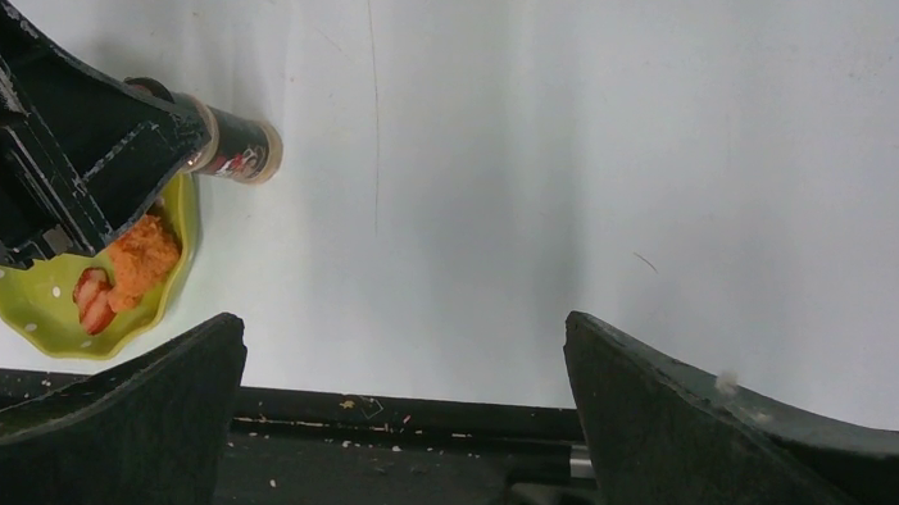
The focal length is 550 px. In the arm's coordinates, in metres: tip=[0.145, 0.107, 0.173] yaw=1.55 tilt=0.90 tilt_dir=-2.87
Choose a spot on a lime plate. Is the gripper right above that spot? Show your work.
Lime plate: at (28, 292)
Spot straight below the gripper: (506, 283)
Error right in the image ≈ -0.345 m
Error up in the image ≈ -0.016 m
Image right, in the arm's axes = (cos(yaw), sin(yaw)) = (cos(1.55), sin(1.55)) = (0.021, 1.000)
Image up, in the arm's axes = (-sin(yaw), cos(yaw)) = (-1.000, 0.021)
Move = error right · image right + error up · image up = -0.345 · (0.021, 1.000) + (-0.016) · (-1.000, 0.021) = (0.009, -0.345) m
Target = tip + move = (0.145, 0.107) + (0.009, -0.345) = (0.154, -0.238) m
Length of the move = √(0.009² + (-0.345)²) = 0.345 m
Lined up (within 0.02 m)? 0.345 ≥ 0.02, so no
